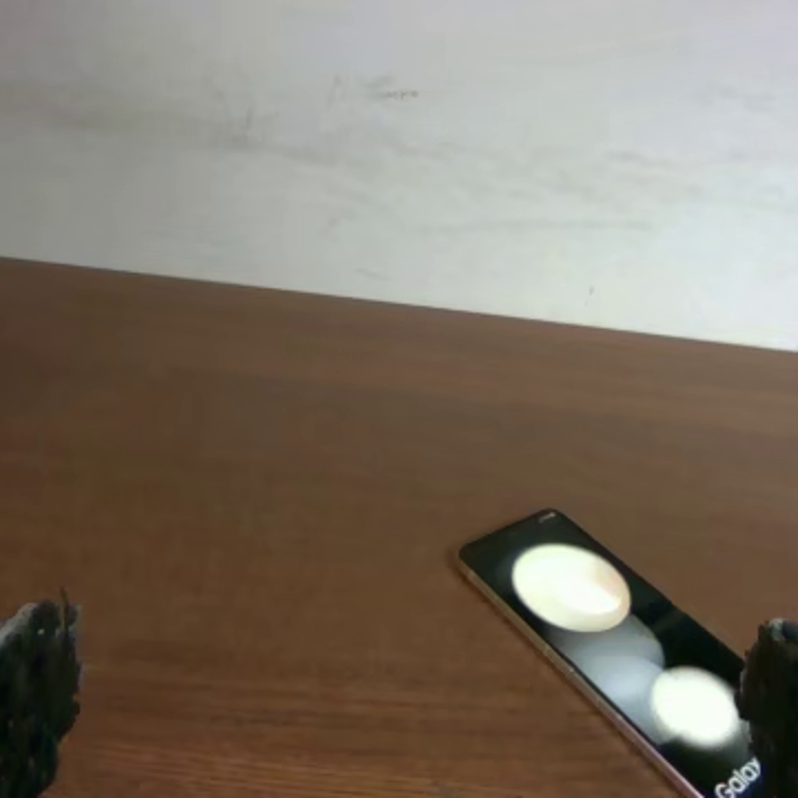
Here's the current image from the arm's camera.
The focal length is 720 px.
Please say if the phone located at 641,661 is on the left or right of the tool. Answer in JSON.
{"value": "right"}
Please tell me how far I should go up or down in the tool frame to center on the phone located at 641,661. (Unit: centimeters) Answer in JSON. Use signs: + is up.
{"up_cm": -17.1}
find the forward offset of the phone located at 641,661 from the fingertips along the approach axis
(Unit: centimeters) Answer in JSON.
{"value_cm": 16.4}
